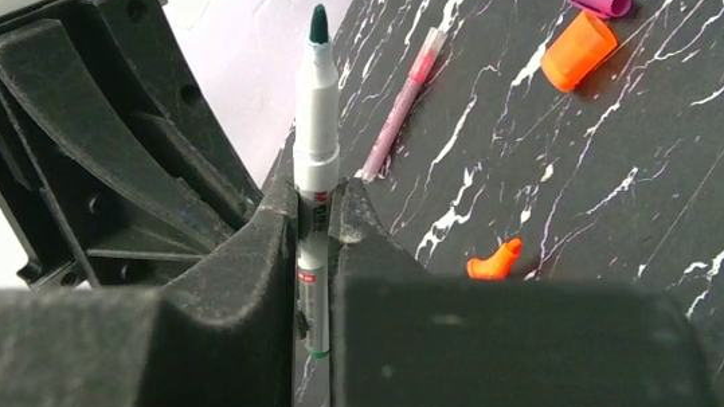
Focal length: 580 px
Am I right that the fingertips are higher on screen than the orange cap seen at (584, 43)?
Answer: no
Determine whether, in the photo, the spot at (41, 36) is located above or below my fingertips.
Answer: above
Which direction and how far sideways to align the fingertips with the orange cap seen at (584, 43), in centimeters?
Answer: 11.3 cm right
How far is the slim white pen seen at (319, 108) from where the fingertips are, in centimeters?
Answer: 3.9 cm
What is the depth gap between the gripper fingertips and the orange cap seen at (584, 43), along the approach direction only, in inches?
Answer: 4.2 in
